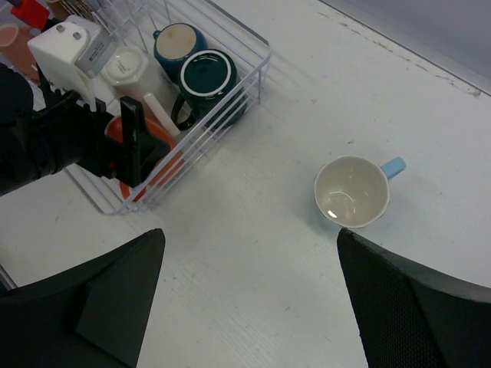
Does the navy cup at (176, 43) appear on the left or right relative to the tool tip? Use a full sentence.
The navy cup at (176, 43) is positioned to the gripper's left.
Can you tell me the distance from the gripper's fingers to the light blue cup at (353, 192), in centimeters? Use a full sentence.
The light blue cup at (353, 192) sits 26.2 cm from the gripper's fingertips.
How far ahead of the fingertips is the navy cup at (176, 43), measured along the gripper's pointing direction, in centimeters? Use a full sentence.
The fingertips would draw even with the navy cup at (176, 43) after a forward move of 36.4 cm.
